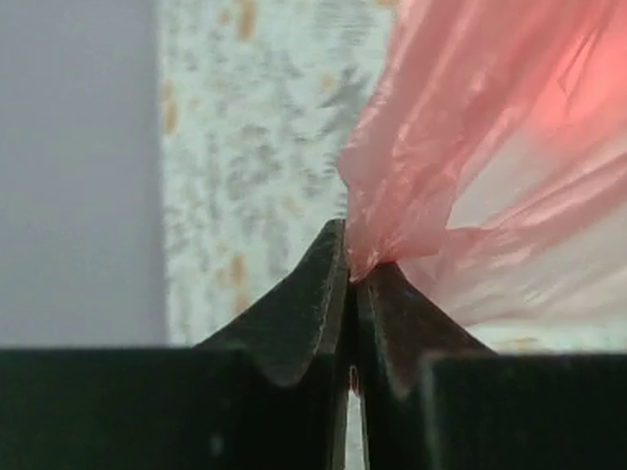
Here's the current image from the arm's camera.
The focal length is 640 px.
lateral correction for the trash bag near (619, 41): right
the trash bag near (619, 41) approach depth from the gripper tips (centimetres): 11.5
